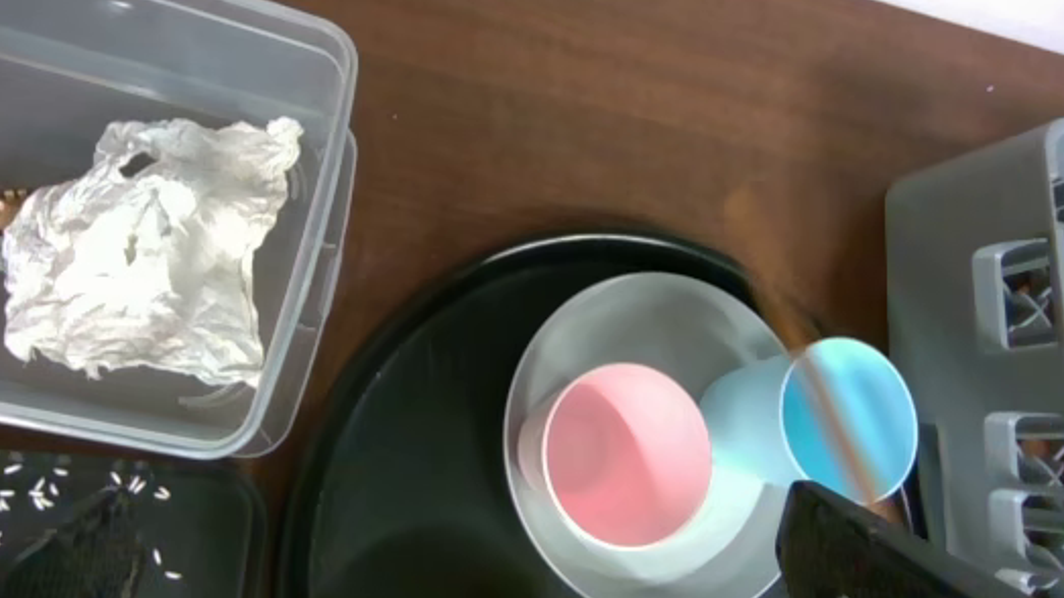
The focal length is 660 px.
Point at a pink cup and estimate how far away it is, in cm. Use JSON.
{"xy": [615, 450], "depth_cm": 29.5}
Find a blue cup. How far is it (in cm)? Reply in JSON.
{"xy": [770, 436], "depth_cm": 31.0}
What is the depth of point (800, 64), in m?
0.471
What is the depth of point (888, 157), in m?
0.470
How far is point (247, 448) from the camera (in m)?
0.329
